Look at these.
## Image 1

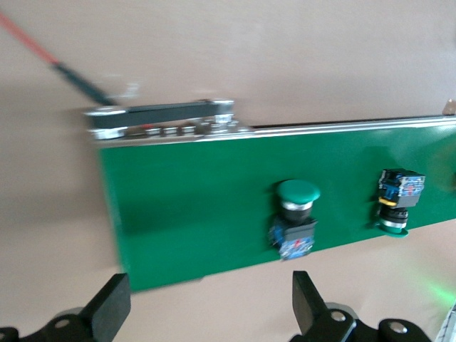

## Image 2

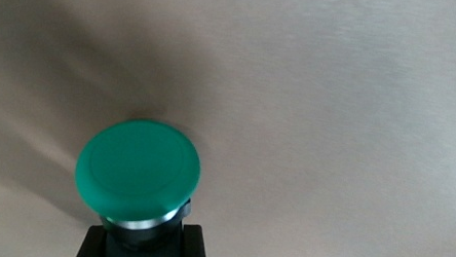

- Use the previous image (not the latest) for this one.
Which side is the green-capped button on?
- right
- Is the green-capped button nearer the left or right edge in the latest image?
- left
